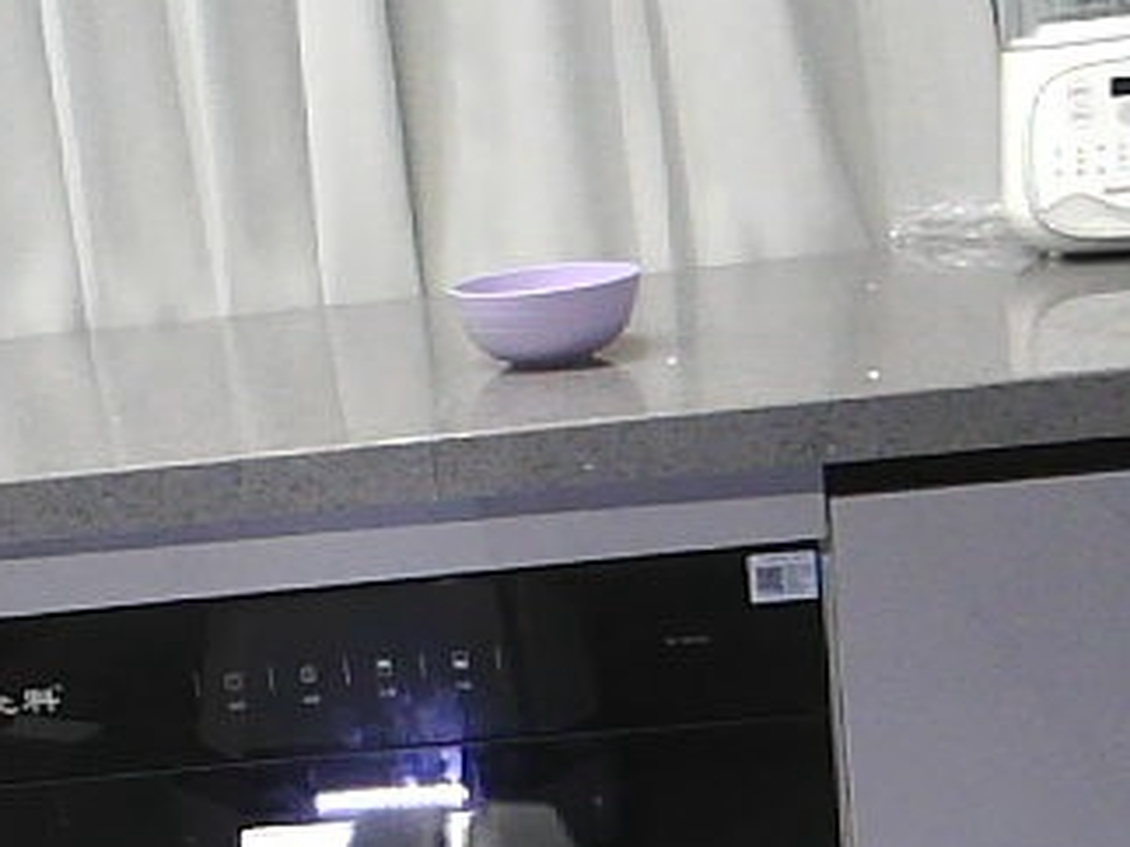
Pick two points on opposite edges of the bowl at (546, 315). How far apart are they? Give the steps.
Physical span ≈ 11.2 cm
Edge pixels: (460, 315), (627, 315)
Span in the image = 627 − 460 = 167 px
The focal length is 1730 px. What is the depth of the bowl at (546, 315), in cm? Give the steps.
Depth = focal length × physical span / span in the image = 1730 × 11.2 / 167 = 116.0 cm
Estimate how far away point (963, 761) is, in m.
0.978
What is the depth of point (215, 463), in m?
1.023
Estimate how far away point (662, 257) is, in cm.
156.8
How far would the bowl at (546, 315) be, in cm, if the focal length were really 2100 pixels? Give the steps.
Depth = focal length × physical span / span in the image = 2100 × 11.2 / 167 = 140.8 cm
